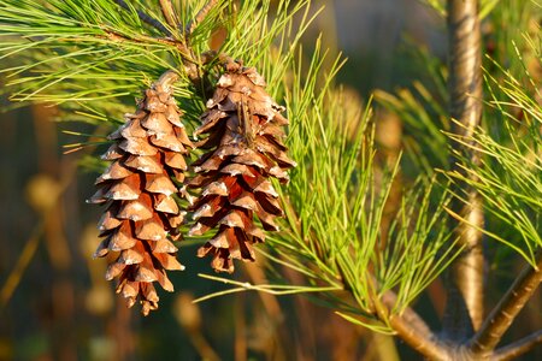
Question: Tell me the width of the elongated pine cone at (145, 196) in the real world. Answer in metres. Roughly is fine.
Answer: 0.04 meters

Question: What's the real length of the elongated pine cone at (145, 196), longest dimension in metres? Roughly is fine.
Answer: 0.12 meters

